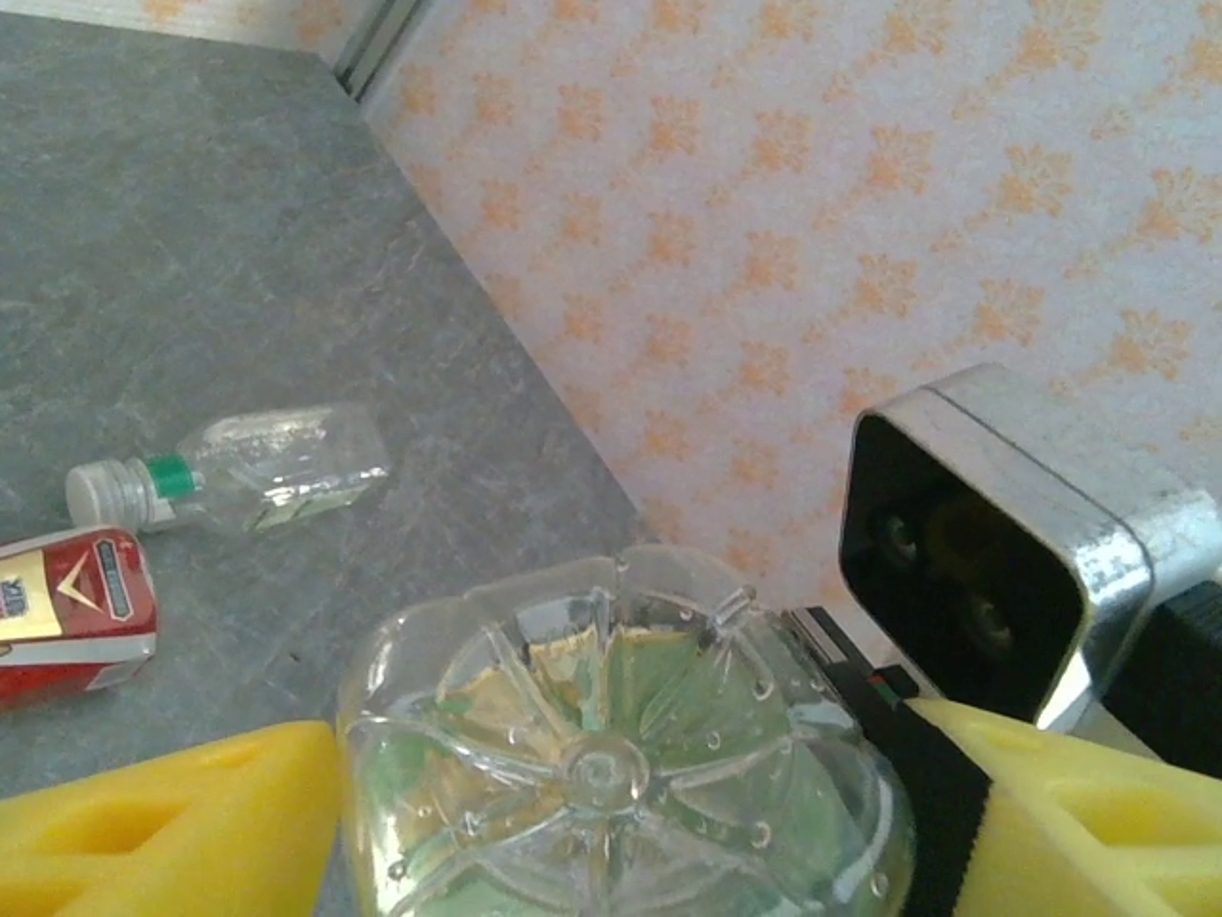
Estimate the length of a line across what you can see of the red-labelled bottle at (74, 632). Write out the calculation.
Physical size ≈ 7.0 cm
Opposite edges: (53, 534), (87, 691)
Size in pixels = √((87 - 53)² + (691 - 534)²) = 161 px
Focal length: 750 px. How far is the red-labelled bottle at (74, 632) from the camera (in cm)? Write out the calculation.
Depth = focal length · physical size / size in pixels = 750 · 7.0 / 161 = 32.6 cm
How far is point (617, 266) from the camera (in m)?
0.706
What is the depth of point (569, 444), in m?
0.695
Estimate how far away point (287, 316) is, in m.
0.543
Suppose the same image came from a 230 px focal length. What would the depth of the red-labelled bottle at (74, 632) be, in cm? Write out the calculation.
Depth = focal length · physical size / size in pixels = 230 · 7.0 / 161 = 10.0 cm
